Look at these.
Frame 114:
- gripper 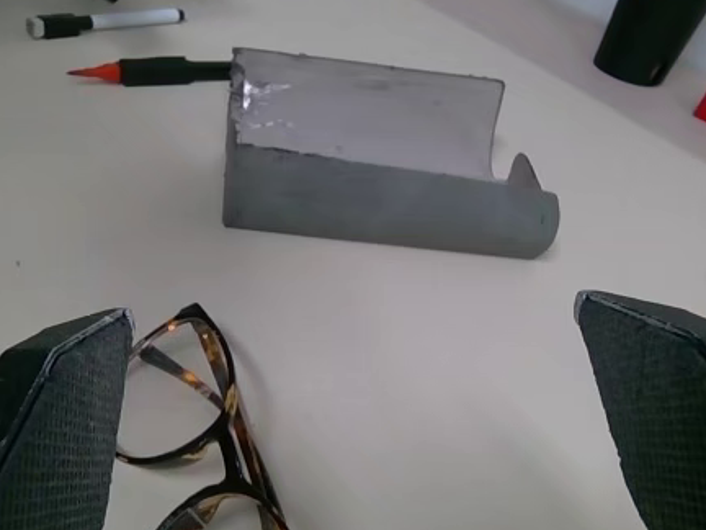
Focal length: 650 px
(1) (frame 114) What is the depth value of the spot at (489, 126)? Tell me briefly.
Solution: 38.3 centimeters, roughly.
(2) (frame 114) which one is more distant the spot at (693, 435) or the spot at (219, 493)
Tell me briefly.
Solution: It would be the spot at (219, 493).
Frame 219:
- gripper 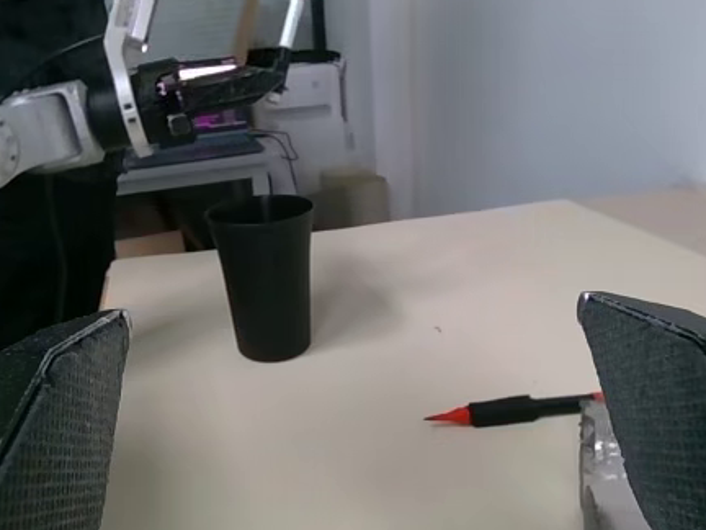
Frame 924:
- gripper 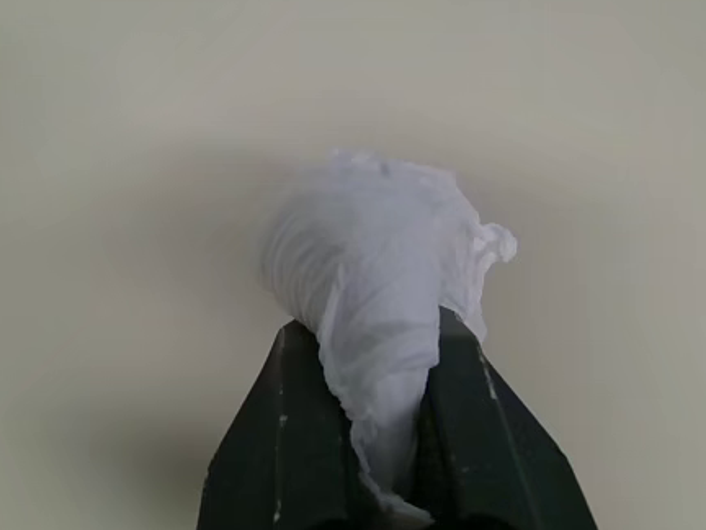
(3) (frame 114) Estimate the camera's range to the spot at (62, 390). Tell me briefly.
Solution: Roughly 7.1 centimeters from the viewpoint.
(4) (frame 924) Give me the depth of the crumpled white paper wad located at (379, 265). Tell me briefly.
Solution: I'd estimate 7.3 centimeters.
